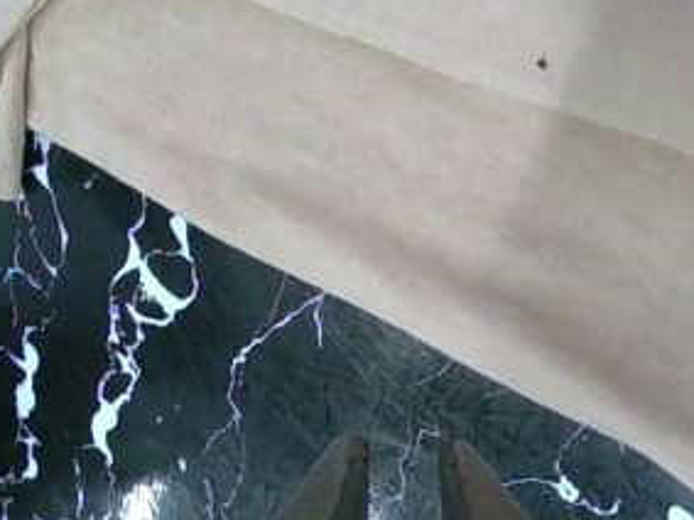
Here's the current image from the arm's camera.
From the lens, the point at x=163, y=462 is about 11 in away.
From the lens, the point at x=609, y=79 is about 7 in away.
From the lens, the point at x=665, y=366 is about 8 in away.
